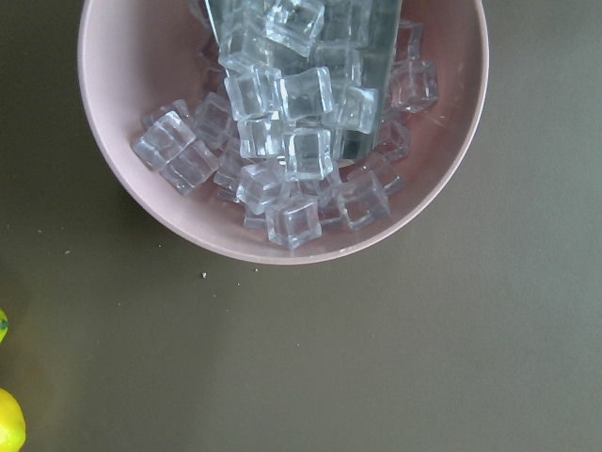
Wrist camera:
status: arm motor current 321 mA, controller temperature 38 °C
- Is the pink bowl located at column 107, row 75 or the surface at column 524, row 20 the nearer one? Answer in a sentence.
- It looks like the pink bowl located at column 107, row 75 is nearer.
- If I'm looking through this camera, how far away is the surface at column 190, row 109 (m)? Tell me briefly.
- 0.29 metres or so.
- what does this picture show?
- a round pink container holding clear ice-like cubes sits on a dark grayish surface, with bits of something yellow at the left edge.
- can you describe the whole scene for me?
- a pink round container filled with clear, ice-like cubes is at the top of the view, with a flat clear or grayish piece reaching into it and some cubes resting on that. the surface around it is a plain dark gray-brown with a few tiny crumbs. two yellow things are partly visible at the left edge.
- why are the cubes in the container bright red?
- they aren't red, the cubes are clear.
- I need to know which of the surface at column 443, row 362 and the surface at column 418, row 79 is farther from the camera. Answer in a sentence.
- That's the surface at column 443, row 362.
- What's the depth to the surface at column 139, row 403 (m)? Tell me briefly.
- Roughly 0.32 metres.
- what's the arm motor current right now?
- the arm motor current is 321 mA.
